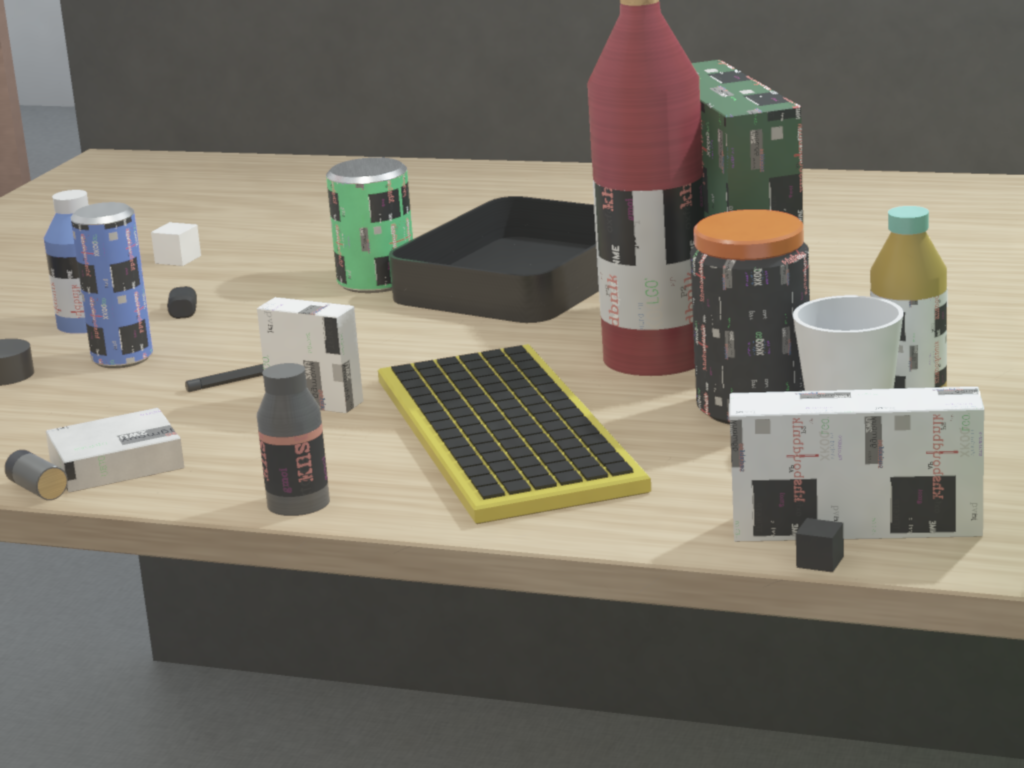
I'd like to know the distance between the box at [315, 348] and the block at [819, 545]. In m, please.

Roughly 0.49 metres in a straight line.

i need the depth for the can at [368, 220]
In m, please.

Estimated at 2.01 metres.

Let me know the depth of the cup at [848, 343]. In m, please.

1.59 metres.

Given the block at [819, 545] and the box at [315, 348], return the one farther from the camera.

My answer is the box.

Nearer to camera: the surface at [828, 673], or the surface at [129, 343]?

I'd say the surface at [129, 343].

Distance of the surface at [751, 216] from the lens? In m, please.

About 1.69 metres from the camera.

Tell me if the surface at [37, 689] is farther away than the surface at [118, 354].

Yes

How far is the surface at [427, 761] from me, looking through this camera? In m, please.

Roughly 2.57 metres from the viewpoint.

